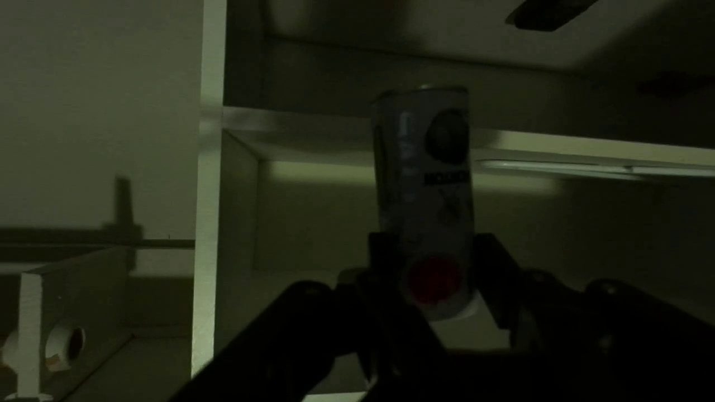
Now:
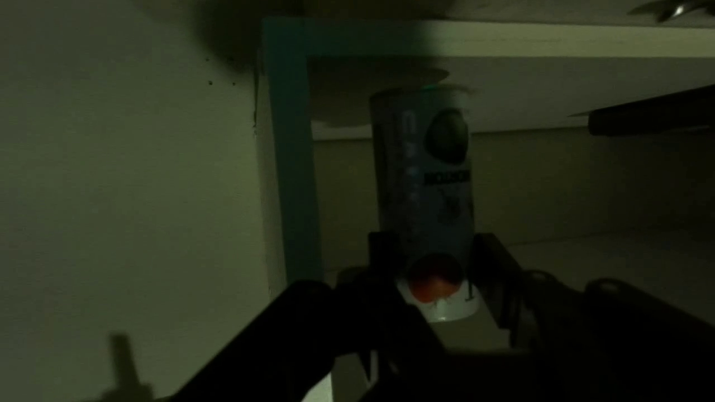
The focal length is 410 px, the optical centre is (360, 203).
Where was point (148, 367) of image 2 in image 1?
[147, 209]
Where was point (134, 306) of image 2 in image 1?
[143, 156]
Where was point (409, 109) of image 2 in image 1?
moved
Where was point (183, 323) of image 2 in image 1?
[180, 178]
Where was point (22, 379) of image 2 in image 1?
[47, 197]
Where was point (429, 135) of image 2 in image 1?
moved
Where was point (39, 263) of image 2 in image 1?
[75, 105]
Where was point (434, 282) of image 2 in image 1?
moved
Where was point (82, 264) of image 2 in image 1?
[108, 113]
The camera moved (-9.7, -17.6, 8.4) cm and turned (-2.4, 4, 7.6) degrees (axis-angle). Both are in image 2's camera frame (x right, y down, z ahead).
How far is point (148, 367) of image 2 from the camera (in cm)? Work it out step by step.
In image 1: (147, 209)
Lens distortion: small
With the camera's turn undone = (147, 209) rotated by (2.4, -4, -7.6) degrees = (111, 223)
Parallax in y = 223 - 367 = -144 px
Pixels from centre = 223 - 203 = 20 px
Depth = (focal length * move down - pixels from centre * move ahead) / parallax = (410 * (-17.6) - 20 * 8.4) / (-144) = (-7216 - 168) / (-144) = -7384 / (-144) = 51.3 cm
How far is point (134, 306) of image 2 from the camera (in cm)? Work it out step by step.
In image 1: (143, 156)
Lens distortion: small
With the camera's turn undone = (143, 156) rotated by (2.4, -4, -7.6) degrees = (98, 169)
Parallax in y = 169 - 306 = -137 px
Pixels from centre = 169 - 203 = -34 px
Depth = (focal length * move down - pixels from centre * move ahead) / parallax = (410 * (-17.6) - (-34) * 8.4) / (-137) = (-7216 - (-285.6)) / (-137) = -6930.4 / (-137) = 50.6 cm
